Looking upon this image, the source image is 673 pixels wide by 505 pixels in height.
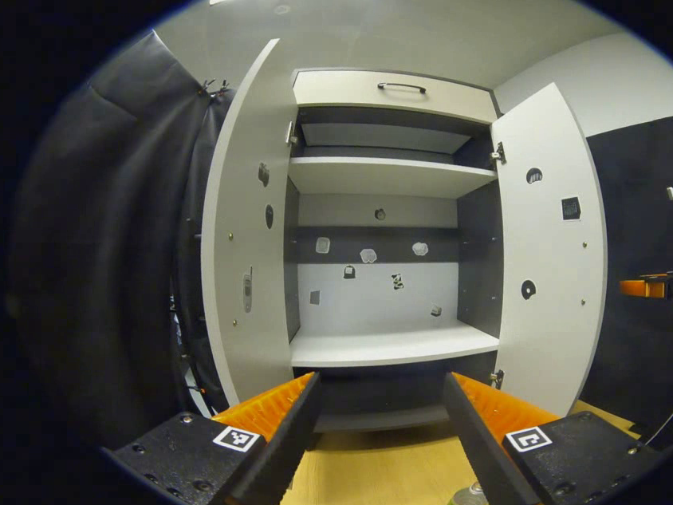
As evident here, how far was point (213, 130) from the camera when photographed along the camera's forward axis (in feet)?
2.595

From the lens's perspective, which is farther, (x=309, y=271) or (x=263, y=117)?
(x=309, y=271)

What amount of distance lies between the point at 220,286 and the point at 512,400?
0.238 m

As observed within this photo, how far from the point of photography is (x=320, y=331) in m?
0.651

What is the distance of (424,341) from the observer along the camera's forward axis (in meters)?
0.525

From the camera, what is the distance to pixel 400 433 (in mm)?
528

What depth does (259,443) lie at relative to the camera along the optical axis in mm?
64

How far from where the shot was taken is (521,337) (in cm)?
35.6

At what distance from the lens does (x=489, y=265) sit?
0.522 metres

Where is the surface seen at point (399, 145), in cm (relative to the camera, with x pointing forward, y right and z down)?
(69.6, 17.5, -37.1)

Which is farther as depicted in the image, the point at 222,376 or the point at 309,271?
the point at 309,271

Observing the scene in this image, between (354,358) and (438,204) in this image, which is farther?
(438,204)

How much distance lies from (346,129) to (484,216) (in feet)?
1.452

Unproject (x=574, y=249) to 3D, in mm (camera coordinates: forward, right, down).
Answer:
(247, 336, -11)

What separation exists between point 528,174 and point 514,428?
0.476 metres

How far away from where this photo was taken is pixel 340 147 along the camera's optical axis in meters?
0.733

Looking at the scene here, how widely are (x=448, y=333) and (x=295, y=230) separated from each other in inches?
19.76

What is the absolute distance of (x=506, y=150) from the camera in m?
0.410

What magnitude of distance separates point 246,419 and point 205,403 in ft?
3.095

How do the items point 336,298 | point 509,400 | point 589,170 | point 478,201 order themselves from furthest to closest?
point 336,298 > point 478,201 > point 589,170 > point 509,400

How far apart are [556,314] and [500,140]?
0.429m

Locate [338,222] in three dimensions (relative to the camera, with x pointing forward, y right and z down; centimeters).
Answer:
(73.1, 0.4, -9.9)

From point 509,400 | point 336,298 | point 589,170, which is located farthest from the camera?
point 336,298
